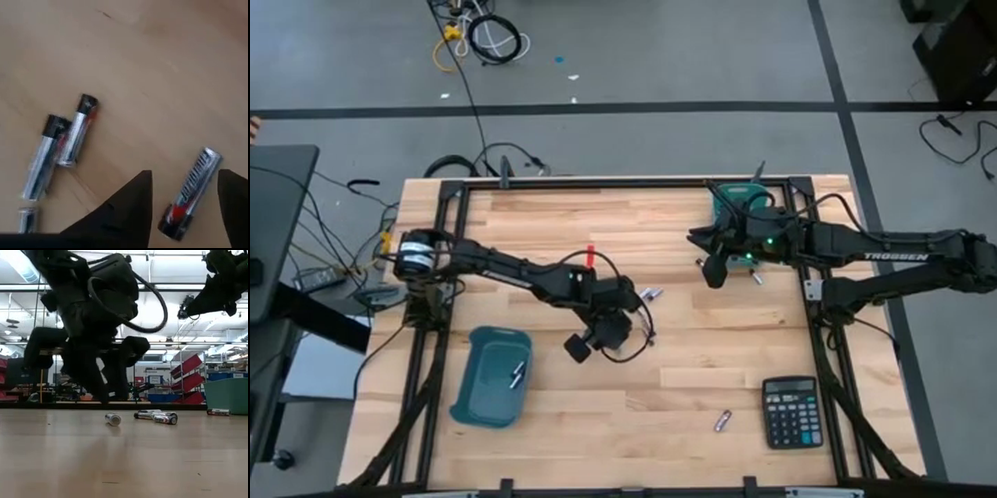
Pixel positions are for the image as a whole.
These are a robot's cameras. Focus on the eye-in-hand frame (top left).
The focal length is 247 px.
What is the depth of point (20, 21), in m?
0.169
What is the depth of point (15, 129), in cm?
15.5
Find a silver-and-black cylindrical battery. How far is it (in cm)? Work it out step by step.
Pixel: (189, 194)
Endpoints: (168, 236), (211, 149)
Size in pixels = √((211 − 168)² + (236 − 149)²) = 97 px
Actual size ≈ 4.9 cm
Distance = focal length × actual size / size in pixels = 247 × 4.9 / 97 = 12.5 cm
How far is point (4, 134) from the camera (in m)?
0.156
